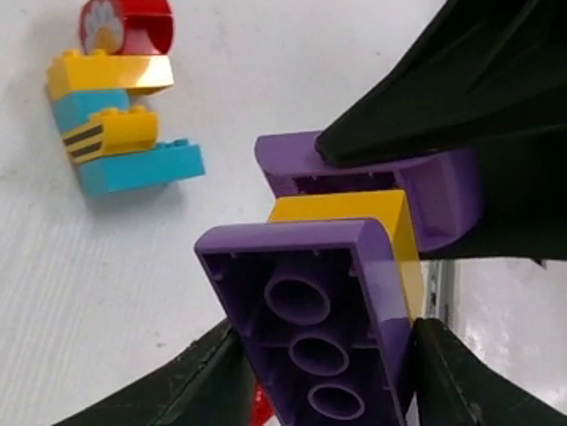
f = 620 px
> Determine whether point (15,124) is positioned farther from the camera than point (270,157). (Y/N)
Y.
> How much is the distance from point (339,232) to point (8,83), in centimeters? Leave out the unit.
32.8
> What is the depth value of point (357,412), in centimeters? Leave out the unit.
13.6
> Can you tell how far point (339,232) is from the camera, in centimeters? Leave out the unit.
11.0
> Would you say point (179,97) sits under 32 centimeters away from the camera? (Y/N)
N.
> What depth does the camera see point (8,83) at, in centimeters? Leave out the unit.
38.2
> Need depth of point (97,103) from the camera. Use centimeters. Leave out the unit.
36.8
